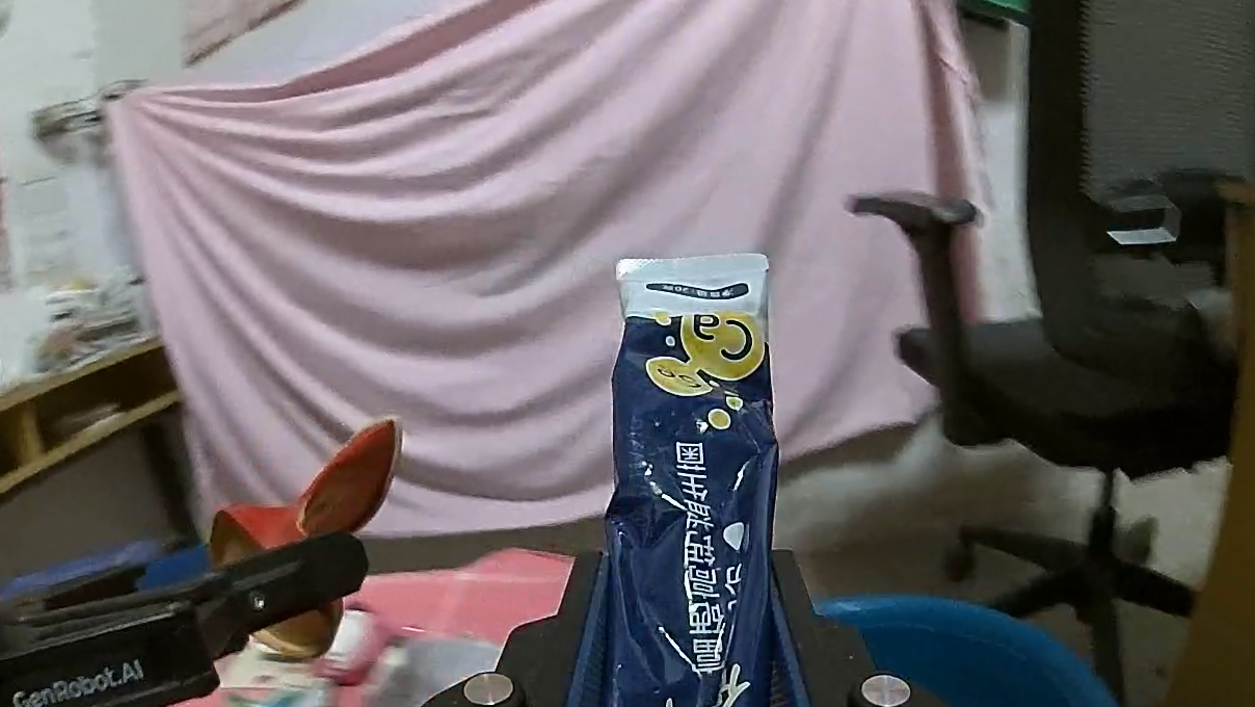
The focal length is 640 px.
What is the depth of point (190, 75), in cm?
102.9
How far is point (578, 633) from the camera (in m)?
0.093
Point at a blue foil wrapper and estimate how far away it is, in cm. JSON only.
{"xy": [691, 631], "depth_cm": 10.3}
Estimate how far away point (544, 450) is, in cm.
116.7
